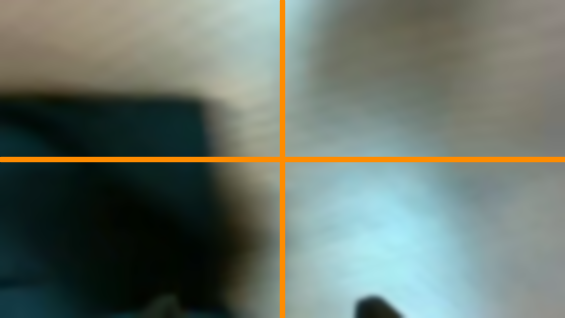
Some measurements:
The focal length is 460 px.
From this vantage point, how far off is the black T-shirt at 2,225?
8.1 inches
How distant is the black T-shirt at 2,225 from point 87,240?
1.5 inches
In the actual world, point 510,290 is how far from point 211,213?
5.7 inches
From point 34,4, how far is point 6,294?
5.3 inches
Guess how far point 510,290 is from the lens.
8.6 inches
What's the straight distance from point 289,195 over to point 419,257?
2.7 inches
